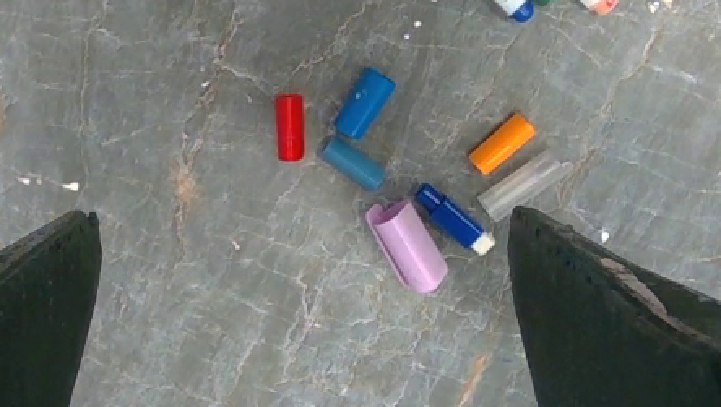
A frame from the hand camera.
hey which is further back, the point at x=461, y=399 or the pen caps at x=364, y=104
Answer:
Farther: the point at x=461, y=399
the depth at the point at x=252, y=143?
Answer:
Around 331 mm.
Can you tell how far the point at x=416, y=401 is from the camera?
Answer:
361 mm from the camera.
